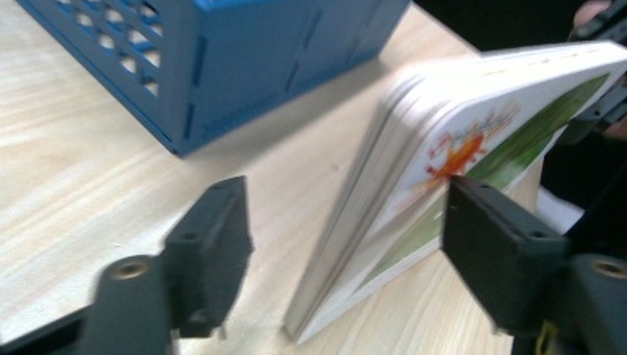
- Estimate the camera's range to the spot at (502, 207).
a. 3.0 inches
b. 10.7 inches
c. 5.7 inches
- a
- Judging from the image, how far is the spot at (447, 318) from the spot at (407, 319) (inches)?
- 1.1 inches.
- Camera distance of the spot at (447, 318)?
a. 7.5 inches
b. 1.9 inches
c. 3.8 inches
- a
